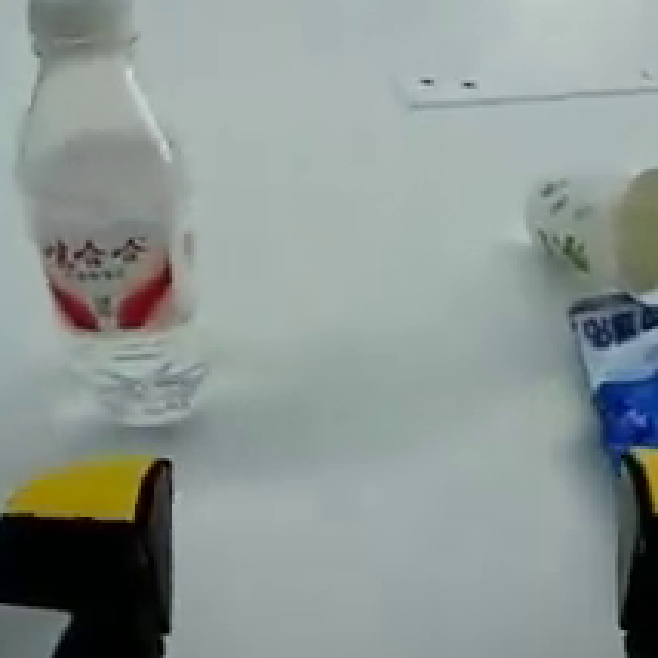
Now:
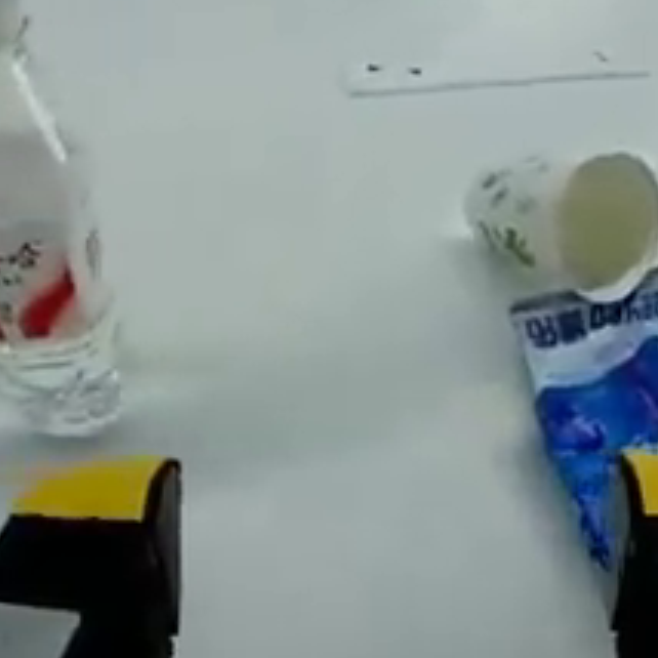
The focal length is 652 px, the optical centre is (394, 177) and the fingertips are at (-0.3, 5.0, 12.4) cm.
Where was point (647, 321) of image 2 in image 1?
out of view
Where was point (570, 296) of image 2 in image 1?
[624, 299]
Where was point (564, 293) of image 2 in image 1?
[619, 296]
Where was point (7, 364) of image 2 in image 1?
[94, 355]
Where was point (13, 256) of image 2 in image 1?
[117, 250]
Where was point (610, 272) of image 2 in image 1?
out of view
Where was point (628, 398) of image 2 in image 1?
out of view
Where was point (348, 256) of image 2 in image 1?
[412, 260]
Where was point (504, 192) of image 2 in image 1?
[562, 201]
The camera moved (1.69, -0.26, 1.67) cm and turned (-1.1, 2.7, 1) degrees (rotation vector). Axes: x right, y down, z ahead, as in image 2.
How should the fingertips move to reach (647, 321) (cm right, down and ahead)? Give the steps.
Match in image 1: out of view, so can't triangulate
Depth ≈ 29.1 cm
Right of the camera ≈ 12.2 cm
Down from the camera ≈ 6.9 cm
From the fingertips = (right, down, depth) − fingertips = (12.2, 6.9, 29.1) − (-0.3, 5.0, 12.4) = (12.5, 1.9, 16.7) cm
Between the fingers? no
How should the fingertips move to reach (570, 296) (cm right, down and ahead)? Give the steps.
Match in image 1: (624, 299)
Lens distortion: too large to triangulate
Depth ≈ 28.9 cm
Right of the camera ≈ 8.1 cm
Down from the camera ≈ 5.5 cm
From the fingertips = (right, down, depth) − fingertips = (8.1, 5.5, 28.9) − (-0.3, 5.0, 12.4) = (8.4, 0.5, 16.5) cm
Between the fingers? no
